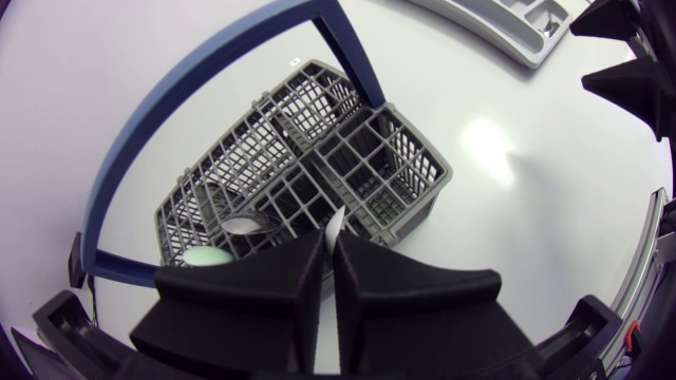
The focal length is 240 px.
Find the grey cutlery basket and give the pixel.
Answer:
(393, 159)

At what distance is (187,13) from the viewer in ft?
1.286

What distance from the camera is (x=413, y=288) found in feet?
0.126

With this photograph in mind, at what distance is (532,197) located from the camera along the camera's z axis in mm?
189

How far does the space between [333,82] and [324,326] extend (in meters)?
0.235

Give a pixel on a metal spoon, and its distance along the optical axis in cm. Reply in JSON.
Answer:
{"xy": [245, 224], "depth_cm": 13.9}

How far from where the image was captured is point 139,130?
7.0 centimetres

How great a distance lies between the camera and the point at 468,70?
0.267 meters

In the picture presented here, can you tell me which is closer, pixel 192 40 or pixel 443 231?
pixel 443 231

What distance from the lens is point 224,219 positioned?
0.157 metres

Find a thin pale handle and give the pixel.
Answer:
(337, 220)

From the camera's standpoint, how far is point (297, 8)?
0.073m

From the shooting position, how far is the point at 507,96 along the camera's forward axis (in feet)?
0.773

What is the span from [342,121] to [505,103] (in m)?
0.236

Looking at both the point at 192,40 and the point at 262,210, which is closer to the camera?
the point at 262,210

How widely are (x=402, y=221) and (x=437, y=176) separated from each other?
0.033 metres

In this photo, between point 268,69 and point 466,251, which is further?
point 268,69

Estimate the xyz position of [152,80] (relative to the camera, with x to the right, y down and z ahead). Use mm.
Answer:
(-441, -230, 451)

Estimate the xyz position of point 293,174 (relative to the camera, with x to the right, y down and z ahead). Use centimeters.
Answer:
(-2.3, 0.2, 15.3)

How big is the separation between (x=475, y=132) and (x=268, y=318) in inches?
11.00
